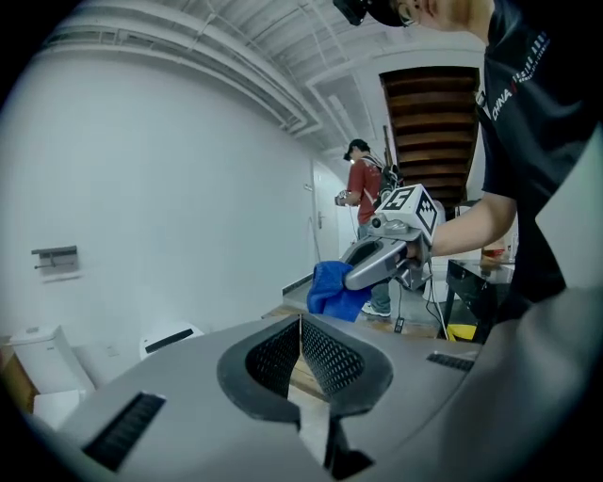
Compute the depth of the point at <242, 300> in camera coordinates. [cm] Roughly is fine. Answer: 124 cm
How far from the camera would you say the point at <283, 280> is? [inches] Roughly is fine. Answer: 68 in
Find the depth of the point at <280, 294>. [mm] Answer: 1674 mm
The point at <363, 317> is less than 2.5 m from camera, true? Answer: yep
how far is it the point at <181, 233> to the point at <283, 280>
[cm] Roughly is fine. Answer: 121 cm
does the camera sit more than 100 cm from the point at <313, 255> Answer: yep
